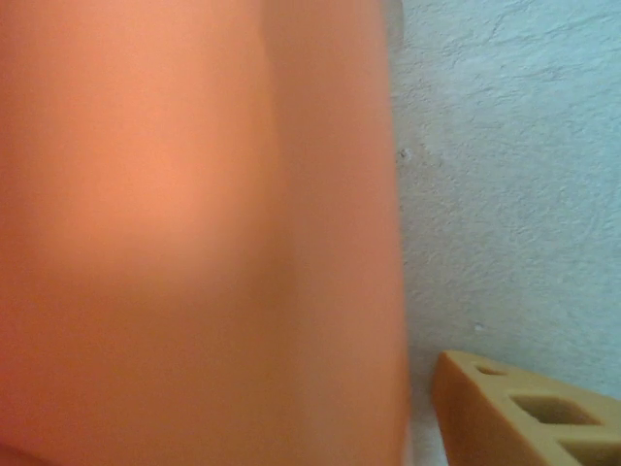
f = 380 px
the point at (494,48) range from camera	7.8 cm
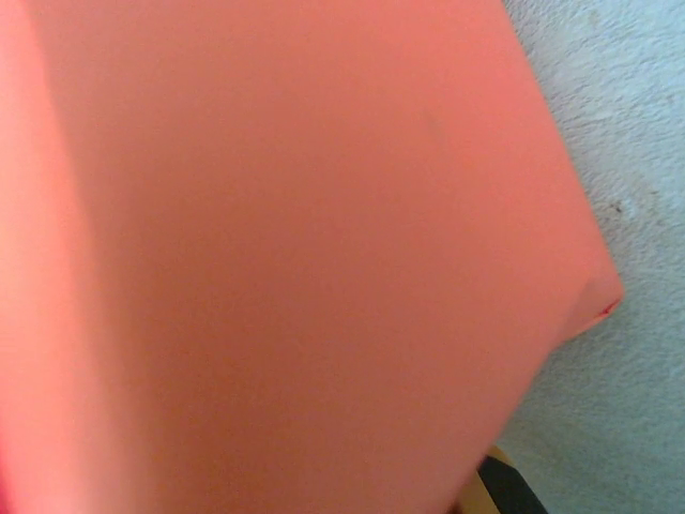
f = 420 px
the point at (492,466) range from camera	6.2 cm
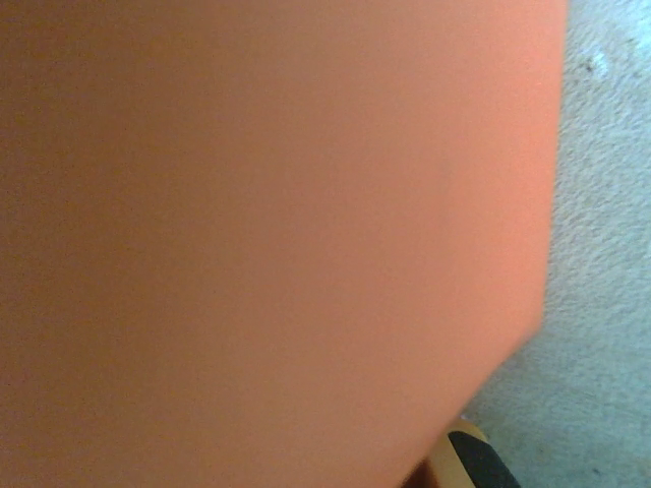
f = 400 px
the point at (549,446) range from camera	6.4 cm
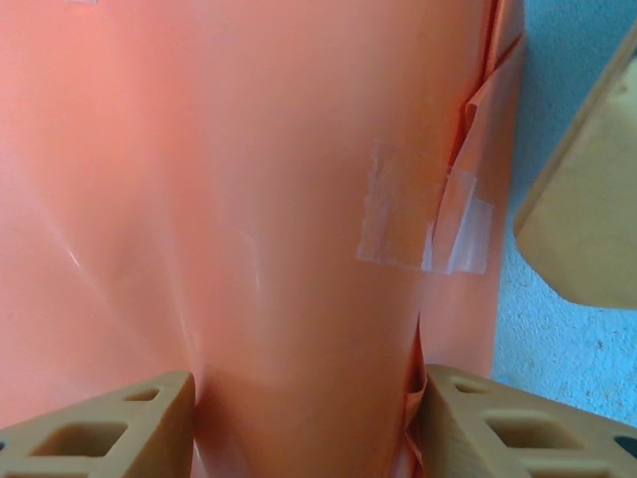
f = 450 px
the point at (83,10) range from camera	12.5 cm
